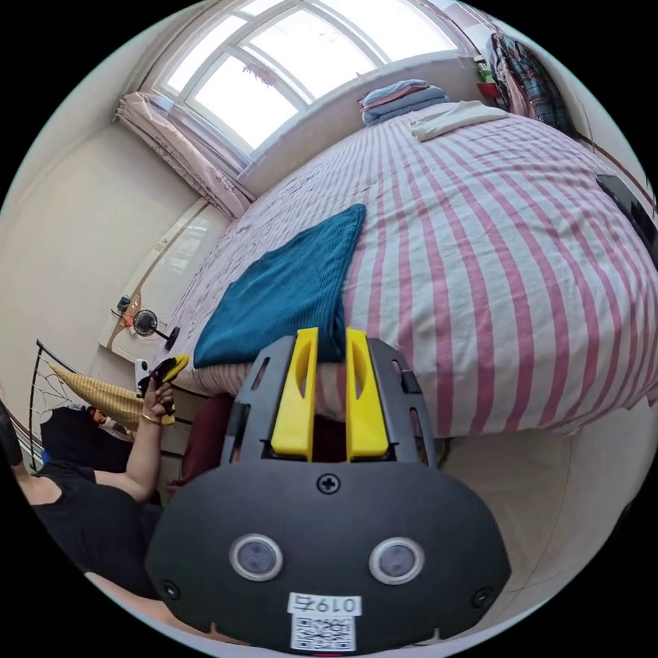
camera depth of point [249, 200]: 89.7 inches
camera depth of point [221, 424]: 17.4 inches
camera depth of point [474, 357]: 6.2 inches
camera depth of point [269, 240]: 30.0 inches
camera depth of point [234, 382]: 17.3 inches
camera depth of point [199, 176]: 69.6 inches
